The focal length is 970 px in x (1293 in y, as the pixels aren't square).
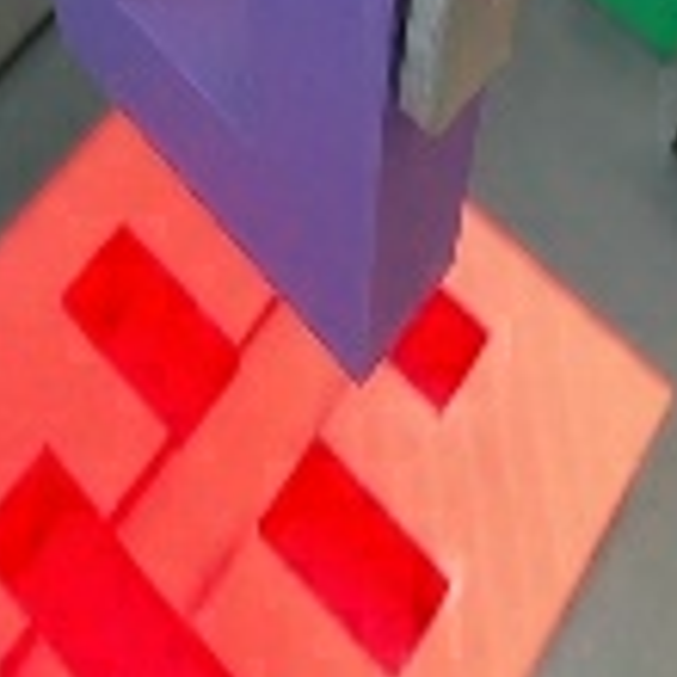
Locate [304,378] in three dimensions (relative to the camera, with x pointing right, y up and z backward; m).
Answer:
(-0.013, -0.011, -0.376)

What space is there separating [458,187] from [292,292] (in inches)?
1.60

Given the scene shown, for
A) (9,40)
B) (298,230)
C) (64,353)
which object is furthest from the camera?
(9,40)

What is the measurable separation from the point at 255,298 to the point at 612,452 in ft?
0.457

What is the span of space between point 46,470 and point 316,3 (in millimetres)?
270

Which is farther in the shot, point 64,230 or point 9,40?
point 9,40

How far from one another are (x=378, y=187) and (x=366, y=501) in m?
0.233

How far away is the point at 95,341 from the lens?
40.7 centimetres

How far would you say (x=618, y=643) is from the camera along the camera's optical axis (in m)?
0.395

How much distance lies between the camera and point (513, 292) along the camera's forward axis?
0.383 m

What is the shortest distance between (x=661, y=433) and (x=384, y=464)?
0.139 metres

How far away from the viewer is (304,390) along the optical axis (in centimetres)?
37.4

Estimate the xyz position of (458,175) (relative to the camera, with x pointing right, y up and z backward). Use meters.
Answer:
(0.023, 0.024, -0.189)

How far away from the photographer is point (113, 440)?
355mm

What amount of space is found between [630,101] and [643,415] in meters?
0.163

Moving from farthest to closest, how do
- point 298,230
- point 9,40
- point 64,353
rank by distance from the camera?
point 9,40, point 64,353, point 298,230

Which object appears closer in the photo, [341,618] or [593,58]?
[341,618]

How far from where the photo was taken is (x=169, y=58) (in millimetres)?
198

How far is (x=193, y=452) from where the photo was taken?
36.5 centimetres

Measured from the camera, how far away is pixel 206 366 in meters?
0.408

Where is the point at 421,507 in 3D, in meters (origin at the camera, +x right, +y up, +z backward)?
(0.029, -0.044, -0.353)

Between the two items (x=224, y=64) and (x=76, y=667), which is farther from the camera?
(x=76, y=667)

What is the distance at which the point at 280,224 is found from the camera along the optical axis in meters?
0.197
